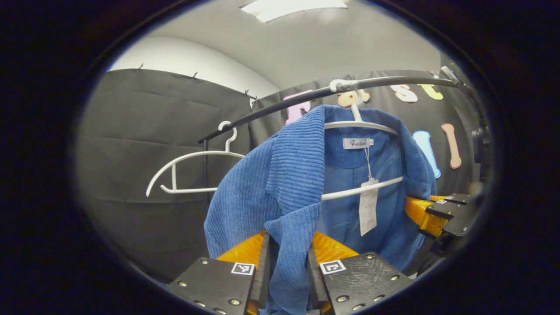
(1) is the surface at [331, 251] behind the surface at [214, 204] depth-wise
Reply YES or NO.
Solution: NO
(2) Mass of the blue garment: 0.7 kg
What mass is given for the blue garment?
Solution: The blue garment's mass is given as 0.7 kg.
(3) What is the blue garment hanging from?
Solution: a white hanger on the dark rail
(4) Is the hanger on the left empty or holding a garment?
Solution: empty
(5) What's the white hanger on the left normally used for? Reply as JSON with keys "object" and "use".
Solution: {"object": "white hanger", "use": "hanging up clothes"}
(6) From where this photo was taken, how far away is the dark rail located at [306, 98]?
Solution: Its depth is about 9.0 in.
